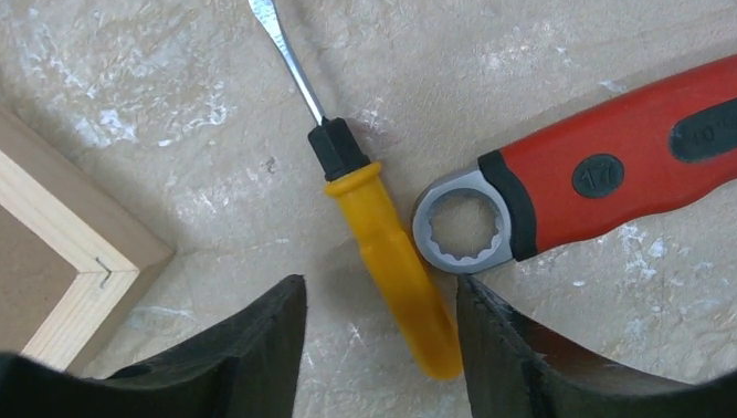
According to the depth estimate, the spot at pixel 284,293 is 12.7cm from the camera.
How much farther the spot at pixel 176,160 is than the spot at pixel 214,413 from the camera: 9.0cm.
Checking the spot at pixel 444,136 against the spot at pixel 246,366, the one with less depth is the spot at pixel 246,366.
